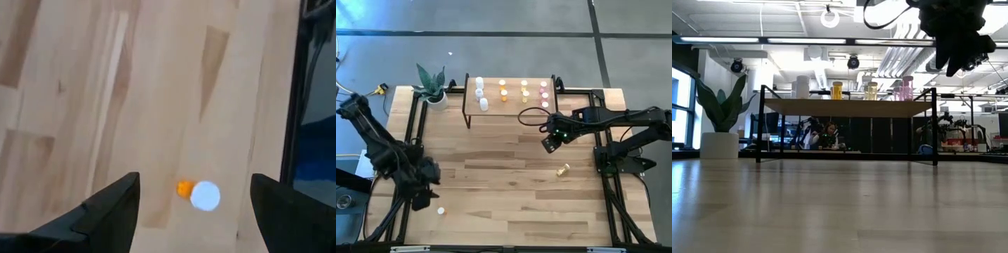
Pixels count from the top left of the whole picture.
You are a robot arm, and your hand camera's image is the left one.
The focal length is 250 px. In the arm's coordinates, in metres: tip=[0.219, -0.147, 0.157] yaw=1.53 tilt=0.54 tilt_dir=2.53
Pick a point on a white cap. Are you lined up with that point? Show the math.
White cap: pixel (199, 195)
Where the gripper would land: (137, 174)
Gap right in the image ≈ 0.049 m
Gap up in the image ≈ -0.018 m
Image right, in the arm's axes = (cos(yaw), sin(yaw)) = (cos(1.53), sin(1.53)) = (0.041, 0.999)
Image up, in the arm's axes = (-sin(yaw), cos(yaw)) = (-0.999, 0.041)
Move = gap right × image right + gap up × image up = 0.049 × (0.041, 0.999) + (-0.018) × (-0.999, 0.041) = (0.020, 0.048) m
Goal = tip + move = (0.219, -0.147) + (0.020, 0.048) = (0.239, -0.099) m
Length of the move = √(0.020² + 0.048²) = 0.052 m
Lined up (within 0.02 m)? 0.052 ≥ 0.02, so no
